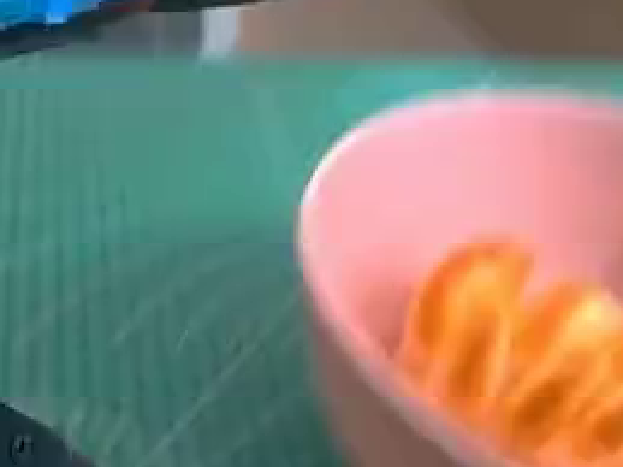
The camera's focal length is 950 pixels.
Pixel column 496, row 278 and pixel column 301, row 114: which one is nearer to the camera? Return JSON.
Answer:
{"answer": "pixel column 496, row 278"}
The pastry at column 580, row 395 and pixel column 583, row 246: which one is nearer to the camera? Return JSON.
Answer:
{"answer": "pastry at column 580, row 395"}
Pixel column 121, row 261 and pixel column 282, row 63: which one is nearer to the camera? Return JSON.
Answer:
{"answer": "pixel column 121, row 261"}
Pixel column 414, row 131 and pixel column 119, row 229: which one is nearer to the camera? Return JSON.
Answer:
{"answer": "pixel column 414, row 131"}
